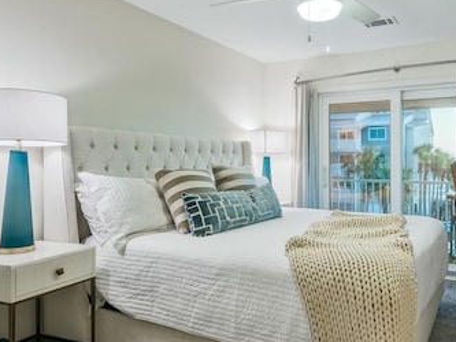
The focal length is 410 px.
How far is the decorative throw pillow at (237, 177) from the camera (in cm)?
332.6
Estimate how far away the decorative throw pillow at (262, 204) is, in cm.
311.3
